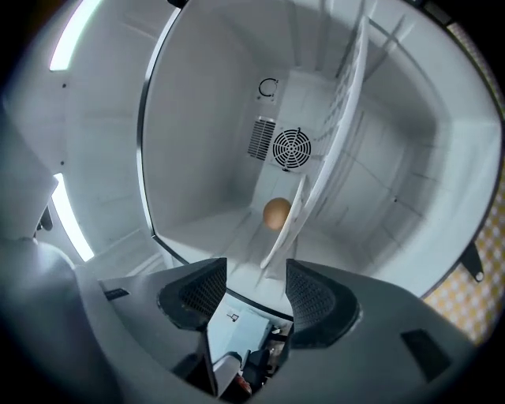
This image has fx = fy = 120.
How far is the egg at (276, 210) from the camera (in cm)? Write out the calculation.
Real span ≈ 4.7 cm
Endpoints: (269, 228), (282, 197)
Apparent span = sqrt((282 - 269)^2 + (228 - 197)^2) = 34 px
Depth = focal length * real span / apparent span = 120 * 4.7 / 34 = 16.6 cm
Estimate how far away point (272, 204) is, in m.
0.166
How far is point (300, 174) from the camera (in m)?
0.247
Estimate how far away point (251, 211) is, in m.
0.312
